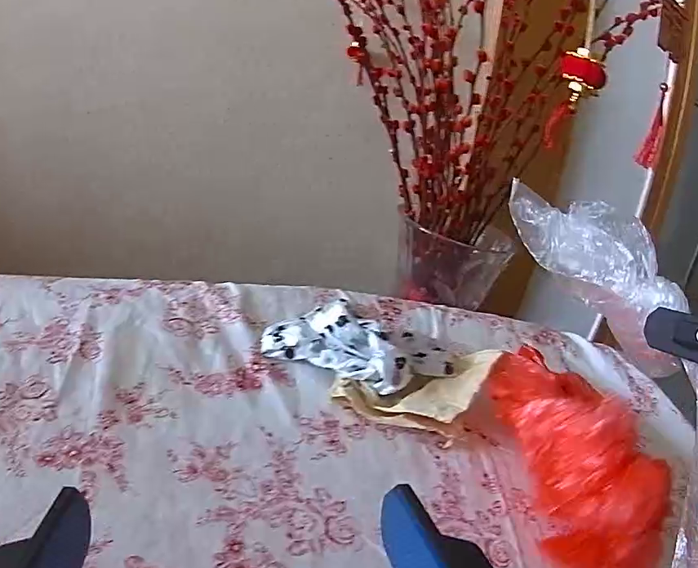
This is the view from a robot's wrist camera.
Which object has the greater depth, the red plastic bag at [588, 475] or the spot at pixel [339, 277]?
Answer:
the spot at pixel [339, 277]
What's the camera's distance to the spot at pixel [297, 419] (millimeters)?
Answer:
254 mm
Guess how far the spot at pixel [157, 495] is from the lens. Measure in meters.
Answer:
0.187 m
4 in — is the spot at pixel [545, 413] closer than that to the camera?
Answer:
no
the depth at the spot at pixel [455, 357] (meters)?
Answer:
0.295 m
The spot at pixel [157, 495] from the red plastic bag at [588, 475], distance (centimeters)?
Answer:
19.8 cm
